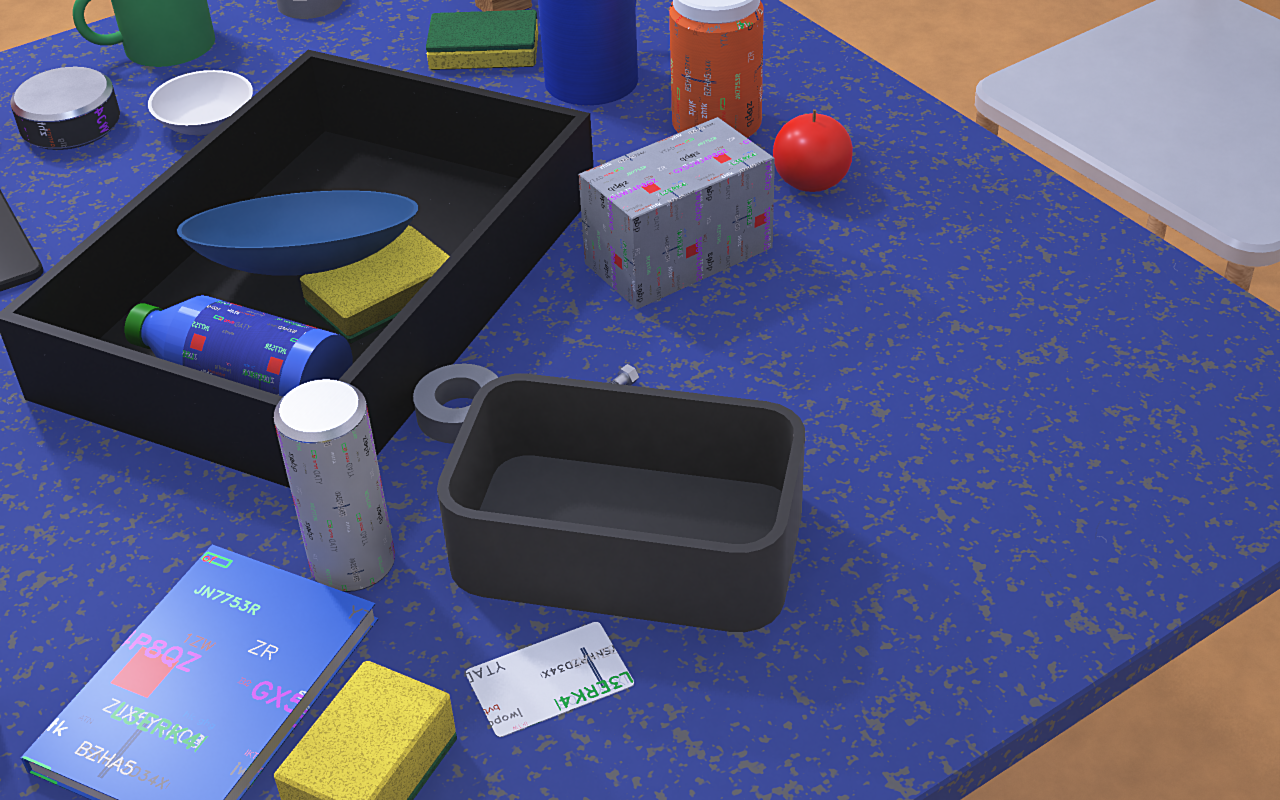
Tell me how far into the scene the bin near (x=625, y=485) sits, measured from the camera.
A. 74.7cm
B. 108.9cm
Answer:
B.
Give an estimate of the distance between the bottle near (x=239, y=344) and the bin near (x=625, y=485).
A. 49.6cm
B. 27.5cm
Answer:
B.
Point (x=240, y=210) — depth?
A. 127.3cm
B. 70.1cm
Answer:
A.
